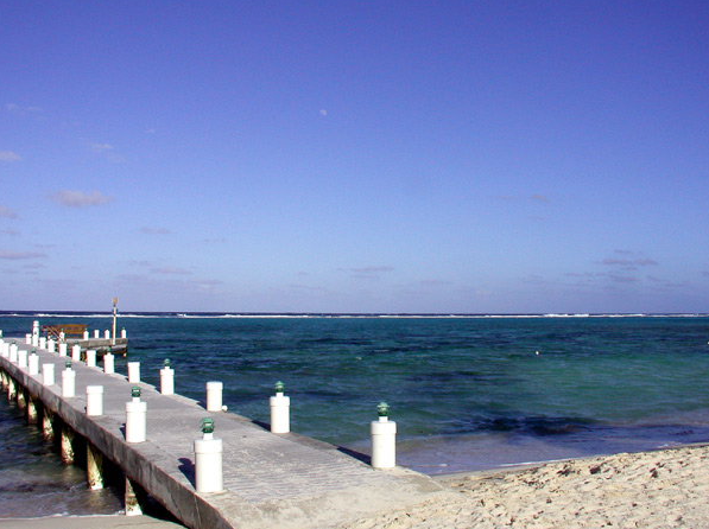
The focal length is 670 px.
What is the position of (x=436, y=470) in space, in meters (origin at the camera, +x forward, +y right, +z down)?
(13.32, 1.63, 4.11)

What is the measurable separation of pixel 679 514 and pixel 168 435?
754 centimetres

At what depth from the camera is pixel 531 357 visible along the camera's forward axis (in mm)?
48219

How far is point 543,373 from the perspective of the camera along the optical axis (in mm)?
36222

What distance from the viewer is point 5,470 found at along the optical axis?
44.3 feet

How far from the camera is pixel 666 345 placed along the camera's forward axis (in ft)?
209

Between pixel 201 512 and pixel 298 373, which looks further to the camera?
pixel 298 373

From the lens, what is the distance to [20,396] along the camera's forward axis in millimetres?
23759

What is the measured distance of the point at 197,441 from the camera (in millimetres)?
7570

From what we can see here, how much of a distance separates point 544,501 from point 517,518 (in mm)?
948

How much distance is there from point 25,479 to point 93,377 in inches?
325

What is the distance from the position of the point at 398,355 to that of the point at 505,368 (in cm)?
1292

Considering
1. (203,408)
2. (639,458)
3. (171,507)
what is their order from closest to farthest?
(171,507) < (639,458) < (203,408)

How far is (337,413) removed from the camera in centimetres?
2159

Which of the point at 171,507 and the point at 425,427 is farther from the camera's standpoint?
the point at 425,427

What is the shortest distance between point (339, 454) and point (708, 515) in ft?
15.7

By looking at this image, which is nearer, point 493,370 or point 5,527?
point 5,527

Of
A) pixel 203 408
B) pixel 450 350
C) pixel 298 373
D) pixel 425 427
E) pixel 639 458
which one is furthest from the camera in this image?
pixel 450 350

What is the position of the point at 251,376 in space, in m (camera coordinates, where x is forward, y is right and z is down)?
(33.95, -5.24, 5.70)

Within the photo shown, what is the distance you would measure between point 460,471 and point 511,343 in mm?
58840

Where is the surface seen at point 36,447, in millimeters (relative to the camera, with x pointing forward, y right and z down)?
(16262, -7723, 4457)

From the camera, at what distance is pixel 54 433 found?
1690cm

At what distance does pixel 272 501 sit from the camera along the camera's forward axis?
288 inches
